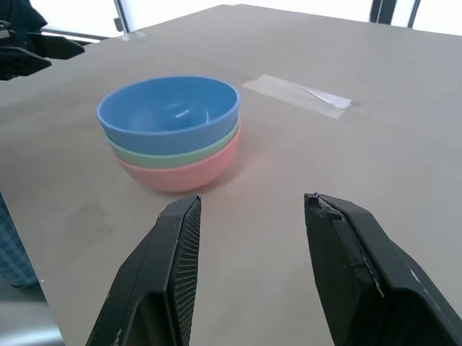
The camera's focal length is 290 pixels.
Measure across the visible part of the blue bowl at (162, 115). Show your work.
Physical size ~ 12.4 cm
Edges: (97, 115), (237, 115)
Apparent size = 237 - 97 = 140 px
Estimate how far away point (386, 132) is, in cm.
35.1
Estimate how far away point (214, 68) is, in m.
0.538
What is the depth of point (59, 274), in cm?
24.2
